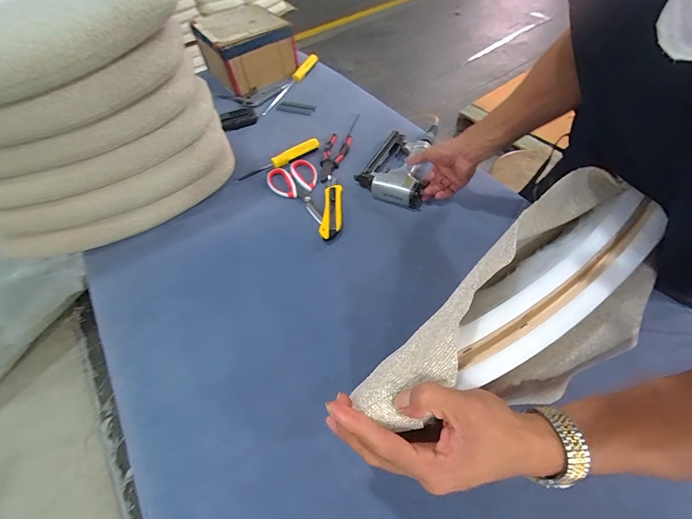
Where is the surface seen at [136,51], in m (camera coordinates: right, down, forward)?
(-0.289, -0.287, 0.442)

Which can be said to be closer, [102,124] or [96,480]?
[102,124]

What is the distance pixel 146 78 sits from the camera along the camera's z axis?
463mm

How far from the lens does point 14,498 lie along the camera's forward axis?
106.6cm

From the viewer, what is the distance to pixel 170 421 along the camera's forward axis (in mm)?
423

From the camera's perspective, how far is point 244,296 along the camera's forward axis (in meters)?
0.537

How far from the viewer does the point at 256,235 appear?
2.007 ft

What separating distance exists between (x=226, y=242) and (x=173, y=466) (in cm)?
35.2

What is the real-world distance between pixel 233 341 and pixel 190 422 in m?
0.118

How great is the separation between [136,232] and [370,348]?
510mm

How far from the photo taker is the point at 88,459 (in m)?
1.123

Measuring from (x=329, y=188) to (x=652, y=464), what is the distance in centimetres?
56.3

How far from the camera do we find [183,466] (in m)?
0.393

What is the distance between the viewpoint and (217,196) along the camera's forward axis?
66.4 centimetres

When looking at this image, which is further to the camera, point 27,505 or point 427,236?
point 27,505

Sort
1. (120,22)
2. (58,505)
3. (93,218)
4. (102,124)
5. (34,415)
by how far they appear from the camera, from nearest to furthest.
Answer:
1. (120,22)
2. (102,124)
3. (93,218)
4. (58,505)
5. (34,415)

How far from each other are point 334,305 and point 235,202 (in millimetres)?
316

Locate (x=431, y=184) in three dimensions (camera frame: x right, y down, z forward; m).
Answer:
(0.167, -0.145, 0.625)

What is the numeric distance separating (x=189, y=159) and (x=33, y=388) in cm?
135.4

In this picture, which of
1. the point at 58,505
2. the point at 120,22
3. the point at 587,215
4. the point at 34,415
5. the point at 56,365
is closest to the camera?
the point at 587,215

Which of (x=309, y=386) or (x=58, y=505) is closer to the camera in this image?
(x=309, y=386)

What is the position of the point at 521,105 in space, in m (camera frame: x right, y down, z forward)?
(0.243, -0.214, 0.446)

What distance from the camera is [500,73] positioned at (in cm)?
225.5
